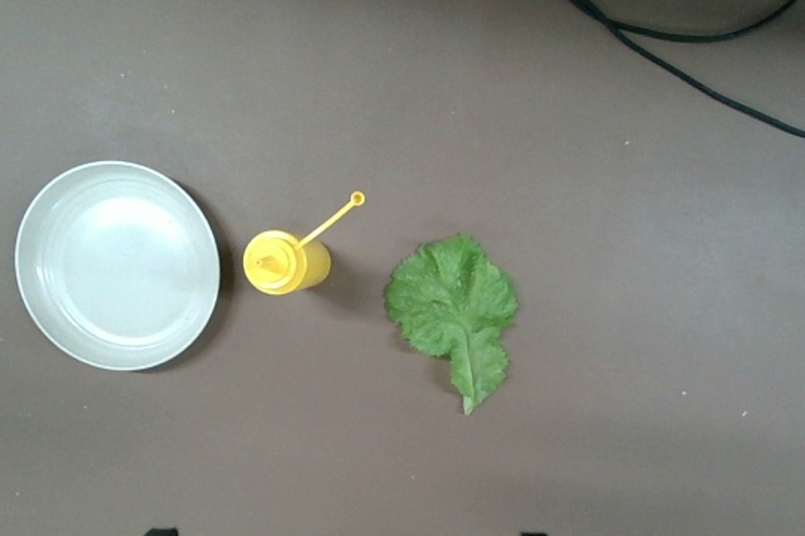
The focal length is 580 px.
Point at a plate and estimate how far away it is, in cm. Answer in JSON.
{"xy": [117, 257], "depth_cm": 56.5}
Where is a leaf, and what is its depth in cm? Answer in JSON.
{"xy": [453, 302], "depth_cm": 54.7}
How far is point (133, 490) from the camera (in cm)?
60.1
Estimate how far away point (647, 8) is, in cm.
52.5
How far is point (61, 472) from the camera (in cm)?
60.1
